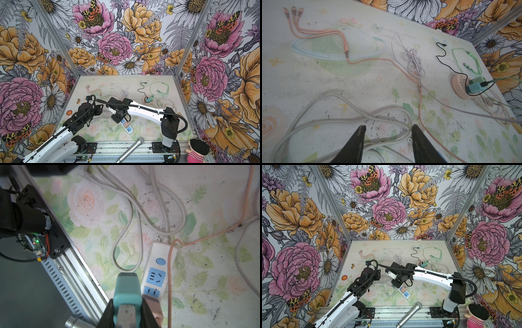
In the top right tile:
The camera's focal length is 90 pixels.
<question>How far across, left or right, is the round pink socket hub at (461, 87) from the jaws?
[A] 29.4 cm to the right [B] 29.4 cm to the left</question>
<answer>A</answer>
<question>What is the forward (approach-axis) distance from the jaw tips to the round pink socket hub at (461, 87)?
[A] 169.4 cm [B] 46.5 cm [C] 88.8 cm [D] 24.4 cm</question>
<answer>D</answer>
